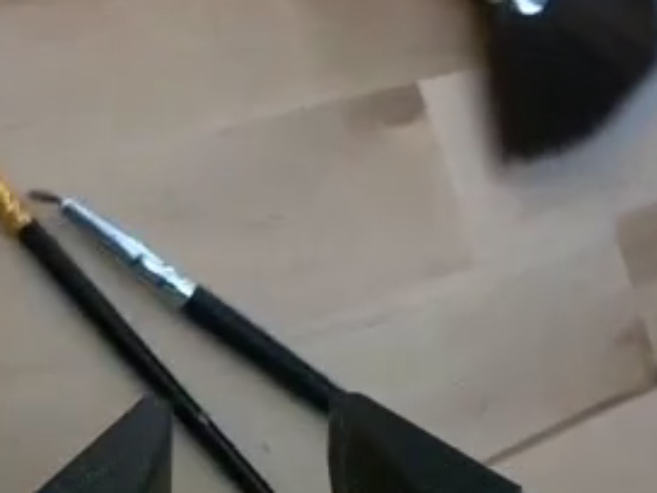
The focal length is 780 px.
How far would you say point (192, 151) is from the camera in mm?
157

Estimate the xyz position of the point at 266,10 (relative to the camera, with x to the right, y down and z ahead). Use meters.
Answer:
(-0.014, -0.050, 0.171)

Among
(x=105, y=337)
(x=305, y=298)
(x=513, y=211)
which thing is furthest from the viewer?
(x=513, y=211)

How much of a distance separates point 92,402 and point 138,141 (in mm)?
52

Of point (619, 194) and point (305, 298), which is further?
point (619, 194)

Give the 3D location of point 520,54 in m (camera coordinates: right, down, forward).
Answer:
(0.043, -0.044, 0.196)

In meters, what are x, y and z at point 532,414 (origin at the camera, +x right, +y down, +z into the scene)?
(0.045, 0.039, 0.188)

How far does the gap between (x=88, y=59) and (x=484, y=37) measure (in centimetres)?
9.7

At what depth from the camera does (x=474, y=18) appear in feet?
0.65

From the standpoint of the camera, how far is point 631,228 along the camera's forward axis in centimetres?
21.2

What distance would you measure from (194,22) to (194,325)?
6.2cm

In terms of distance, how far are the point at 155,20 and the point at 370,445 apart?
10.5 centimetres

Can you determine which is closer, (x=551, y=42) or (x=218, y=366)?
(x=218, y=366)

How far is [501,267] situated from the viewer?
19.1 cm

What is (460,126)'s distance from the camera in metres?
0.19

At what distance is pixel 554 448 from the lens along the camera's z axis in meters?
0.19

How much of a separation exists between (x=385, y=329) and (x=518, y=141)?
0.06 meters

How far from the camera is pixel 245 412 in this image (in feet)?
0.50

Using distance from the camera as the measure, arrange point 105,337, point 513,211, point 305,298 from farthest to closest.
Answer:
point 513,211, point 305,298, point 105,337

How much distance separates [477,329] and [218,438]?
0.220 feet

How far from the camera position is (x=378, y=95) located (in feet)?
0.59

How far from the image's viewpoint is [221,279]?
0.16m

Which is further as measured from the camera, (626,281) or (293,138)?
(626,281)
